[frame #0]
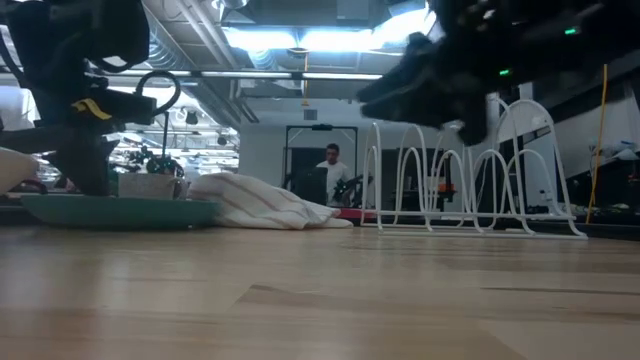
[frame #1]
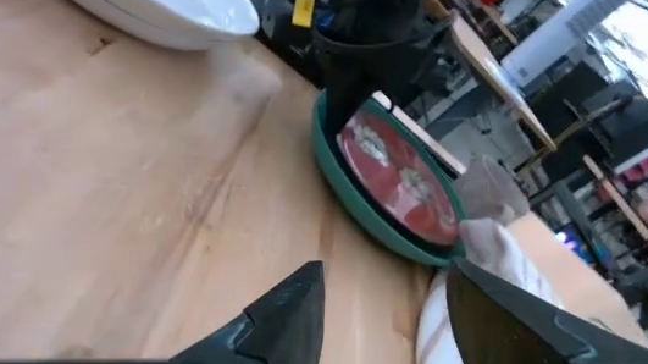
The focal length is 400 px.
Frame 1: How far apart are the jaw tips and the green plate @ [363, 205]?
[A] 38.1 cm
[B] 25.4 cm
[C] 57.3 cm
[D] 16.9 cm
B
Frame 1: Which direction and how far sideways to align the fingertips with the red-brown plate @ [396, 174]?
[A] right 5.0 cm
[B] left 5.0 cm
A
